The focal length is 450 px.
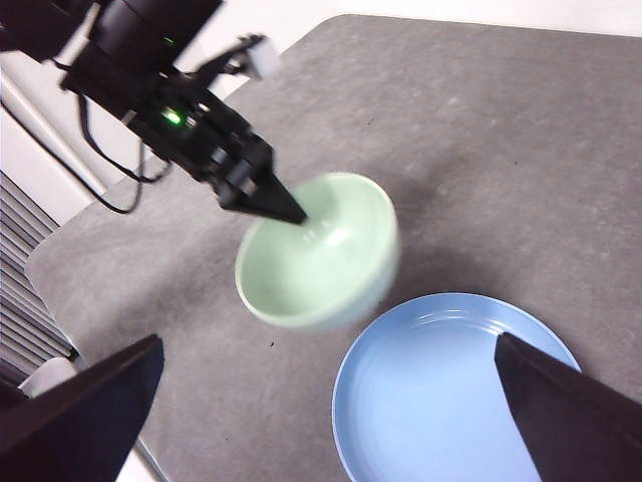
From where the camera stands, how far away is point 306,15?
1.006 meters

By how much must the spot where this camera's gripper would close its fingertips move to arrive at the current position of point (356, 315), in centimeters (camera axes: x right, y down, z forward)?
(2.1, 3.2, 23.9)

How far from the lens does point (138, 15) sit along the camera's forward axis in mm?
290

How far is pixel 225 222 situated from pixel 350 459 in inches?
14.71

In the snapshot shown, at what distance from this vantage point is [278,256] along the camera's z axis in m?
0.428

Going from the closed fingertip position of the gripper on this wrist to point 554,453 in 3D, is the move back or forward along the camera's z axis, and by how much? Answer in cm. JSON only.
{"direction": "back", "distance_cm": 2.7}

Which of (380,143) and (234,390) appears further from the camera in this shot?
(380,143)

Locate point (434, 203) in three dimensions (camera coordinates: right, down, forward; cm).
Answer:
(12.6, -4.3, 53.8)

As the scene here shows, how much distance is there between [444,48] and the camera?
75.8 cm

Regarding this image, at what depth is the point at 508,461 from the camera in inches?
13.43

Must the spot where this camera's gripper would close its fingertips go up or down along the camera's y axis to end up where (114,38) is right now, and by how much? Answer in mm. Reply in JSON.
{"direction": "up", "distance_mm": 161}

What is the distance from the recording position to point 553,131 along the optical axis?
557mm

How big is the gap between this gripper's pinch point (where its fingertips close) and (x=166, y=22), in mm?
267

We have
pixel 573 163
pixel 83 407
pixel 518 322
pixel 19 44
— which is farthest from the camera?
pixel 573 163

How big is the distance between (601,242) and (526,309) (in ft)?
0.342

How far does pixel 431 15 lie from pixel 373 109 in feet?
0.915

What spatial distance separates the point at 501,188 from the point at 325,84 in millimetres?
404

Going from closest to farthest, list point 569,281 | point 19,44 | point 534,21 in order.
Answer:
point 19,44 → point 569,281 → point 534,21

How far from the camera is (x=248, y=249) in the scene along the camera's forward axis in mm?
411

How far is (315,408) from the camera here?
41.7cm

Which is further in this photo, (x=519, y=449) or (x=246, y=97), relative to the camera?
(x=246, y=97)

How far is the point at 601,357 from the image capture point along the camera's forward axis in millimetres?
372

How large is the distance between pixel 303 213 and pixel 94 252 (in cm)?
42.8

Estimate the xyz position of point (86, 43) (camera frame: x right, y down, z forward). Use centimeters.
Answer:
(-16.2, -13.1, 30.3)

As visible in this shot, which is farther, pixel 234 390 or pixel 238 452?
pixel 234 390

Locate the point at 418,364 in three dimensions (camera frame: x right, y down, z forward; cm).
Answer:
(8.1, 11.2, 40.7)
